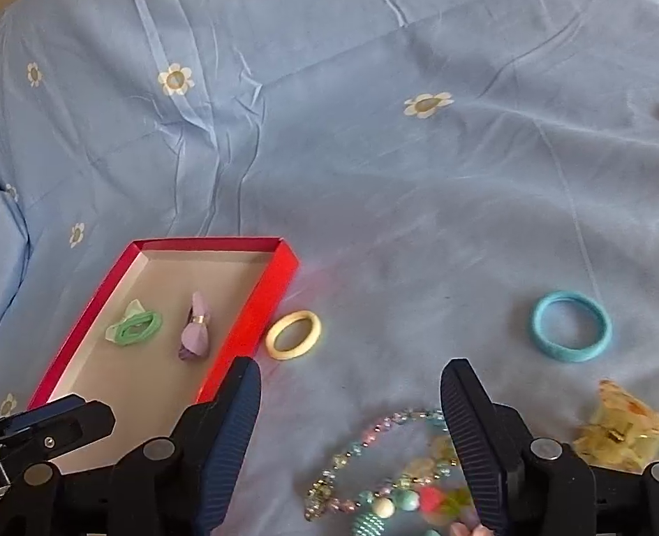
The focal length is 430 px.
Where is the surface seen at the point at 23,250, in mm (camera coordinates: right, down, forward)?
(-635, -31, 725)

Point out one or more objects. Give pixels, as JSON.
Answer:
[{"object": "yellow tie", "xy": [293, 333]}]

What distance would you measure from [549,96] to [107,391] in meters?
0.44

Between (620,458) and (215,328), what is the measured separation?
0.897 ft

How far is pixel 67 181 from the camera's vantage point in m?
0.64

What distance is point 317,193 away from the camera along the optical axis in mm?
340

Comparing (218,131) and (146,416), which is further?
(218,131)

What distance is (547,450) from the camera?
0.07m

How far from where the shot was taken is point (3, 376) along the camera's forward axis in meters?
0.51

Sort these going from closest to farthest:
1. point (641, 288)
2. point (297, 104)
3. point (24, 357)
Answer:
point (641, 288), point (297, 104), point (24, 357)

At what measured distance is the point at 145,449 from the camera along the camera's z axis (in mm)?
77

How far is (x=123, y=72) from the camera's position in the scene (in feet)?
1.64

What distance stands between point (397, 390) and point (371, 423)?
0.02 m

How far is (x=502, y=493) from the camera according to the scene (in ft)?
0.22

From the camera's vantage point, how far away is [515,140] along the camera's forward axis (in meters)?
0.27

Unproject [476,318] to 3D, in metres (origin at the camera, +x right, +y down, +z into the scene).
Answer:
(0.076, 0.027, 0.214)

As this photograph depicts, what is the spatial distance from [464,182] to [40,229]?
80.1 centimetres

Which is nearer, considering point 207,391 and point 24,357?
point 207,391
